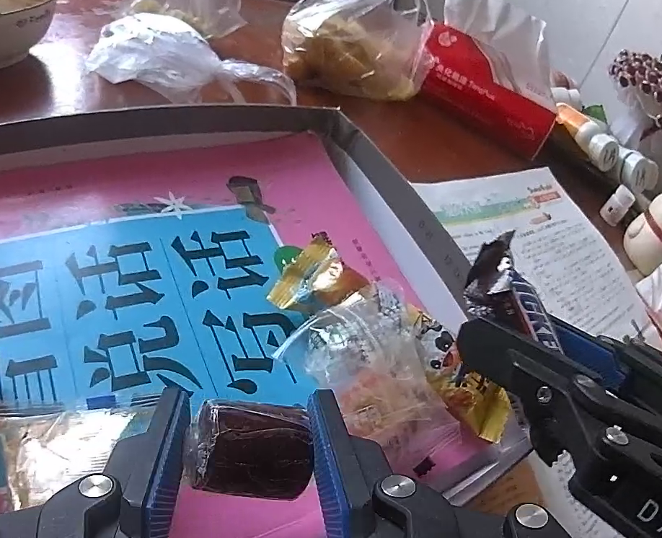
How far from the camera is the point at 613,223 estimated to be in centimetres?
46.6

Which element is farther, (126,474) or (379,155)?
(379,155)

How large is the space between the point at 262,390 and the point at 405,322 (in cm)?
6.1

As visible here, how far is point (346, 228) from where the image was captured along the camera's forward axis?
0.246 metres

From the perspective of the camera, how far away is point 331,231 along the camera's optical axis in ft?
0.790

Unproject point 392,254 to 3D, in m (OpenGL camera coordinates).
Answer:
(0.034, 0.008, -0.246)

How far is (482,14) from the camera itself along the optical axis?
1.376 feet

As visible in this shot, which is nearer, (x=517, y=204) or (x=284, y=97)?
(x=284, y=97)

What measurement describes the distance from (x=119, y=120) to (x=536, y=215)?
33.9 centimetres

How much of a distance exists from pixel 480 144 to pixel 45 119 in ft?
1.321

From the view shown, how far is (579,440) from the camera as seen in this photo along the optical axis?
0.332ft

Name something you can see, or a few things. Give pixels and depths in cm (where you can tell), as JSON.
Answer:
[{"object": "clear-wrapped snack", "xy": [60, 453]}, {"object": "dark brown wrapped cake", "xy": [251, 450], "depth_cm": 10.1}, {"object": "gold candy", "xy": [312, 273], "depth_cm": 19.4}, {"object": "red tissue pack", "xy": [485, 82], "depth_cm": 43.5}, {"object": "shallow tray", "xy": [89, 129], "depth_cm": 20.3}]

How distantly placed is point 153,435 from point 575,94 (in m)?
0.700

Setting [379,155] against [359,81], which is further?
[359,81]

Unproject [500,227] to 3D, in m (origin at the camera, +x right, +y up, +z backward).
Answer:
(0.137, 0.034, -0.340)

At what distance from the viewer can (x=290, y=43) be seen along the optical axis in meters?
0.381

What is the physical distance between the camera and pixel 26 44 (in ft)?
0.882

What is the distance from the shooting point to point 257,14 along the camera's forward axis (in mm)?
517
